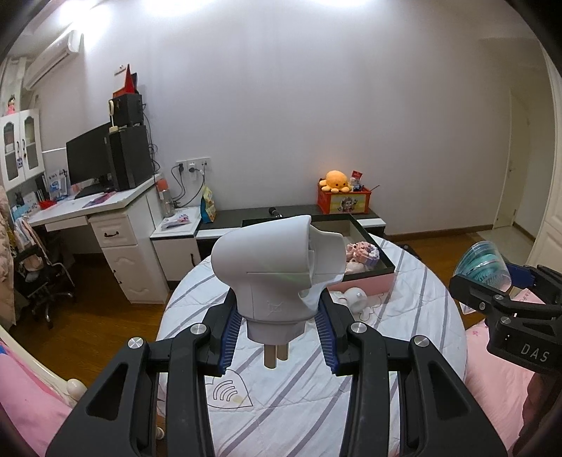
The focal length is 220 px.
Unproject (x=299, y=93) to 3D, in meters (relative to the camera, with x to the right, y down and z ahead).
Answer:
(0.152, -0.885, 1.182)

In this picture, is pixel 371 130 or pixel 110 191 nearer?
pixel 110 191

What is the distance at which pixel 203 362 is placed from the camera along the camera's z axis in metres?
0.062

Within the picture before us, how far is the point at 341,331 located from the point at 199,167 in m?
1.463

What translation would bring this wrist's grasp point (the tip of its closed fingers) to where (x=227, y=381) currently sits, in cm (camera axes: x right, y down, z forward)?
(-6.3, 16.1, 9.9)

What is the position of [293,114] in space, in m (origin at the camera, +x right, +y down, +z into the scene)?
(0.114, -0.751, 1.251)

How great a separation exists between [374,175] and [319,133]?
53.7 centimetres

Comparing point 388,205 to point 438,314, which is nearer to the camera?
point 438,314

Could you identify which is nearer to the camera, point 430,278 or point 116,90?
point 430,278

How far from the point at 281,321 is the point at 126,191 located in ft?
4.235

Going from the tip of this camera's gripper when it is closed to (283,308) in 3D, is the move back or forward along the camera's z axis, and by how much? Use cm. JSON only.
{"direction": "back", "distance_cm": 4.5}

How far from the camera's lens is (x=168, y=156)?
1.290 meters

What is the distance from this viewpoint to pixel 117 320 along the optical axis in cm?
105.6

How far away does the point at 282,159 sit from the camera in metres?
1.387

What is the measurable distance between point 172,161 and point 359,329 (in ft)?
5.024

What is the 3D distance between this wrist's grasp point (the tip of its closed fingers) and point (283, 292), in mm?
48

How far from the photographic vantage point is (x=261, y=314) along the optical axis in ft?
0.287

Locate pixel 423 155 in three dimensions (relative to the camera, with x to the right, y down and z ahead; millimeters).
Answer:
(1235, -631, 1424)

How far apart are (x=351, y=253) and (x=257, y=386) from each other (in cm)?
28.6

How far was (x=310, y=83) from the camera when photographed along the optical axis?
115.2 cm

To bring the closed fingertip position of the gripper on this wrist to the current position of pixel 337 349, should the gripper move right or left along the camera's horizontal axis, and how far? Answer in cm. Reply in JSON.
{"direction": "right", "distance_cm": 2.3}

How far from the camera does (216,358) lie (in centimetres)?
6.5

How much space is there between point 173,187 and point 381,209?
161.8 centimetres

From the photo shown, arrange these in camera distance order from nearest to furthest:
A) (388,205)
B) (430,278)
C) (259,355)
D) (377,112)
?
(259,355) → (430,278) → (377,112) → (388,205)

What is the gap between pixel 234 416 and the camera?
0.607 feet

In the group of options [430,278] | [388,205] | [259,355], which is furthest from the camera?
[388,205]

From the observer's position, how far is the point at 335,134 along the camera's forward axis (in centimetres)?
132.9
